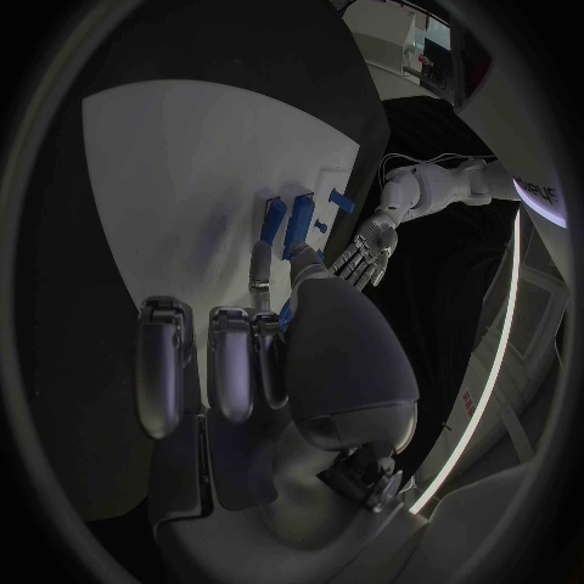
pixel (308, 133) camera range = 13.9 cm
pixel (166, 237) camera range = 8.3 cm
pixel (399, 310) camera range = 80.7 cm
pixel (222, 172) camera range = 9.4 cm
pixel (416, 290) camera range = 75.1 cm
pixel (291, 180) camera range = 15.9 cm
